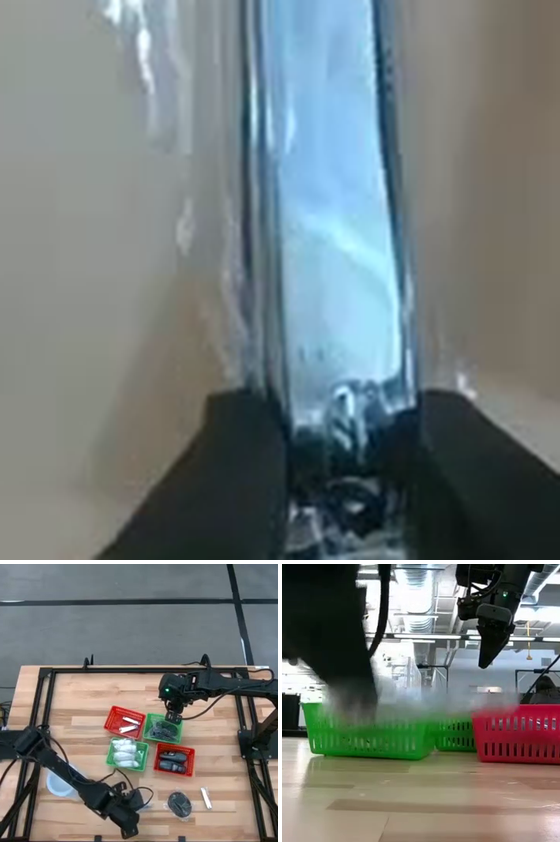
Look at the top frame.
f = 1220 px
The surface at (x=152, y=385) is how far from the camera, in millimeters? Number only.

143

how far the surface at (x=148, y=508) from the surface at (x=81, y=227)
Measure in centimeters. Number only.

6.5

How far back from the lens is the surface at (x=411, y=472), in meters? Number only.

0.095

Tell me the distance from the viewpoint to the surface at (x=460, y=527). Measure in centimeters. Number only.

8.4

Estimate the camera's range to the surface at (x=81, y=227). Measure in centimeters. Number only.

14.1

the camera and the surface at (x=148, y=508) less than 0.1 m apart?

Yes.

